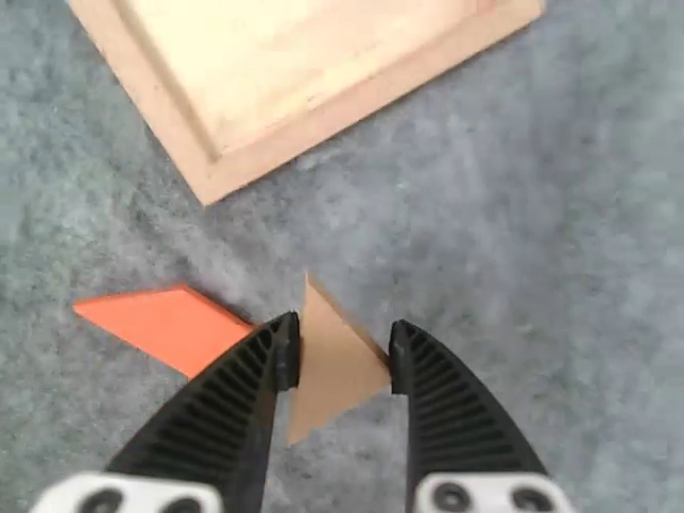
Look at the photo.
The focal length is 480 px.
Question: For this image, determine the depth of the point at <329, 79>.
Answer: The camera is separated from the point at <329, 79> by 0.156 m.

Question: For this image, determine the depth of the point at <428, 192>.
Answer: The camera is separated from the point at <428, 192> by 0.176 m.

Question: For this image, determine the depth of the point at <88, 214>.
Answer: The camera is separated from the point at <88, 214> by 0.158 m.

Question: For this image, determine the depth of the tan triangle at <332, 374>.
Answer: The camera is separated from the tan triangle at <332, 374> by 0.122 m.

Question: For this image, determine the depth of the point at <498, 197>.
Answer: The camera is separated from the point at <498, 197> by 0.182 m.

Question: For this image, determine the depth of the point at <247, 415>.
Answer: The camera is separated from the point at <247, 415> by 0.094 m.

